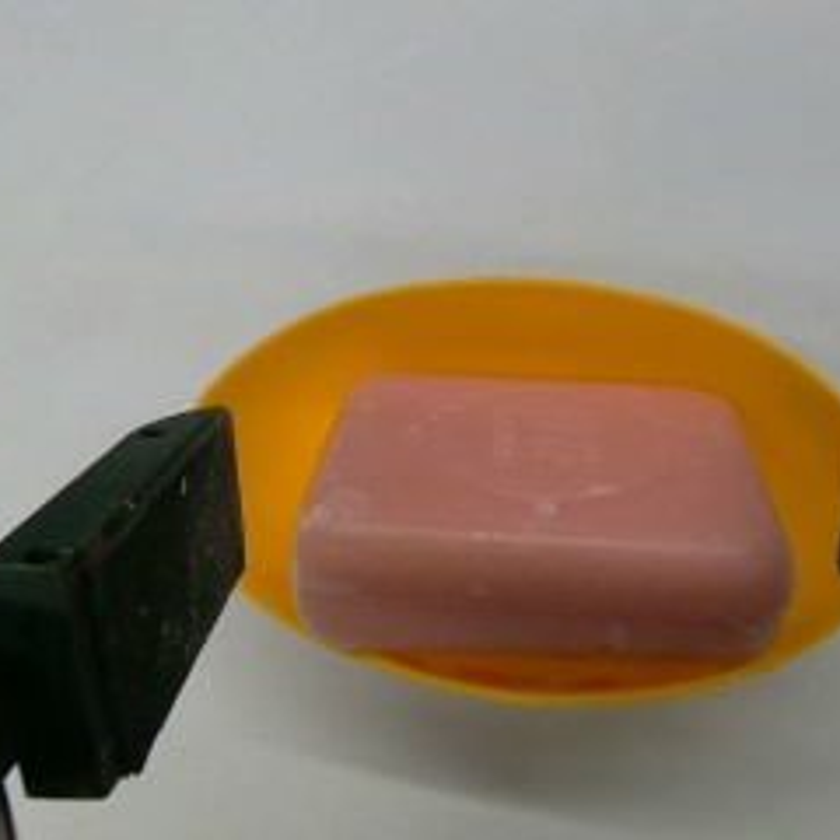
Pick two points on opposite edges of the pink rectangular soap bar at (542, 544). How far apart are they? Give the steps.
Actual span ≈ 4.6 cm
Edge pixels: (540, 651), (547, 382)
Span in pixels = √((547 − 540)² + (651 − 382)²) = 269 px
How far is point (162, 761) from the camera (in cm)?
17.7
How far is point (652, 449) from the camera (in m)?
0.126
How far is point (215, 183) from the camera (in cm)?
23.3
